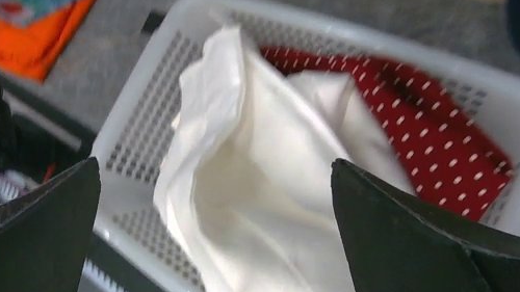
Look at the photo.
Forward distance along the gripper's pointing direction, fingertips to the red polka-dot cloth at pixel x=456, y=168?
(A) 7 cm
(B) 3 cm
(A)
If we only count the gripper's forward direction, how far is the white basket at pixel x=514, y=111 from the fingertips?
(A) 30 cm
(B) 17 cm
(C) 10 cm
(C)
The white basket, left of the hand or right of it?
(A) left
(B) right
(B)
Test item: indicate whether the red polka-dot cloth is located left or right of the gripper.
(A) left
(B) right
(B)
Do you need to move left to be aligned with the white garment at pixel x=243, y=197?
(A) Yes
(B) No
(B)
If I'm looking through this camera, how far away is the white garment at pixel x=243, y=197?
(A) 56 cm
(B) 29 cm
(B)
